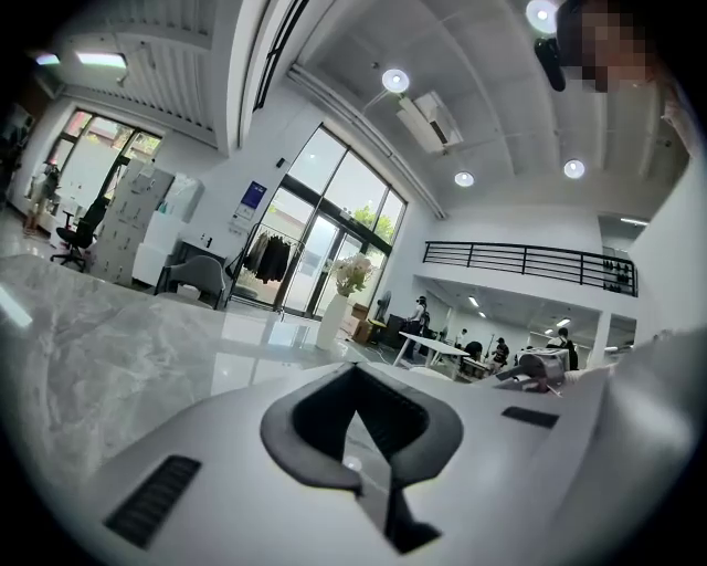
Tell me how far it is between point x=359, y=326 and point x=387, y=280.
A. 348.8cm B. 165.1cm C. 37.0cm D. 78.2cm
B

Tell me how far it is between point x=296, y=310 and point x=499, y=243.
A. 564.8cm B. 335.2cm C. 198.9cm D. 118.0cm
A

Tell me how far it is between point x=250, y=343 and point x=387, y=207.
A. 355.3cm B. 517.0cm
B

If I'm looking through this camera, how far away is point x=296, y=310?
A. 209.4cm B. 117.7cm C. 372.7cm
C

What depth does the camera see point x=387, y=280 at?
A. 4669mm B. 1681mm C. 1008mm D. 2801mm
A

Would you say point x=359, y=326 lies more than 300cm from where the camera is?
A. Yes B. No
A

